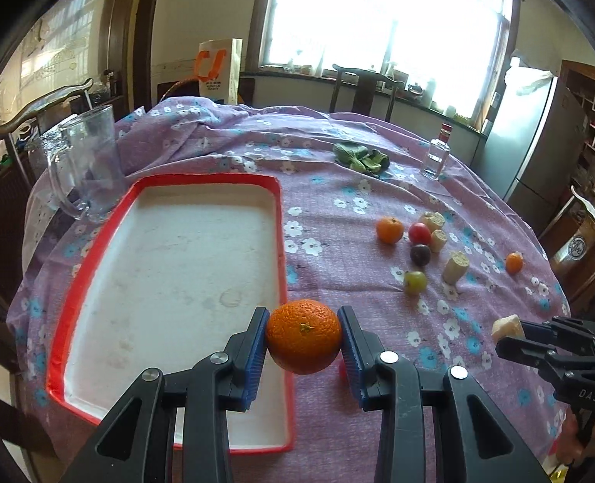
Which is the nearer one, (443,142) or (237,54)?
(443,142)

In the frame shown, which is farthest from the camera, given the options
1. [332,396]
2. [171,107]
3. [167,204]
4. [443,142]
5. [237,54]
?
[237,54]

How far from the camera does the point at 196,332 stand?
0.174 metres

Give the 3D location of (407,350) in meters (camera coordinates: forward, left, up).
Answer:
(0.185, -0.101, -0.100)

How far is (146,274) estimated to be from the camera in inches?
8.11

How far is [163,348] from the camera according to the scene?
0.518ft

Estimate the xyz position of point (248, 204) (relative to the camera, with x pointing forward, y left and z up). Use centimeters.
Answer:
(30.4, 6.3, 4.9)

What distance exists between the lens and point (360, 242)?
28.5 cm

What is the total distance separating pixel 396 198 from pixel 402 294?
20.6 centimetres

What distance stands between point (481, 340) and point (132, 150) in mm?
574

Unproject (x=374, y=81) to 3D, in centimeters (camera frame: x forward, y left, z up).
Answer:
(119.2, -47.4, 101.6)

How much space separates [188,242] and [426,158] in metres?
0.525

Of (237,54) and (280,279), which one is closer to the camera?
(280,279)

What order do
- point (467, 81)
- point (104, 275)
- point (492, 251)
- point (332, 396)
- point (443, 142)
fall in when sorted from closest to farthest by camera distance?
point (332, 396)
point (104, 275)
point (492, 251)
point (443, 142)
point (467, 81)

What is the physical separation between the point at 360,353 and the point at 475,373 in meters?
0.205

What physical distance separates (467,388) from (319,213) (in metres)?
0.278

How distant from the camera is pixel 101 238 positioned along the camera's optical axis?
0.649ft

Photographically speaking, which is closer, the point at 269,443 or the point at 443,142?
the point at 269,443

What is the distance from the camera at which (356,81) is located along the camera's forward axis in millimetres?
1285

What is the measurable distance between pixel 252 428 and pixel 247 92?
5.808 ft

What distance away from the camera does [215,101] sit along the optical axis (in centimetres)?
58.7

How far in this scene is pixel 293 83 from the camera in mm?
1350

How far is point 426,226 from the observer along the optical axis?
0.944ft
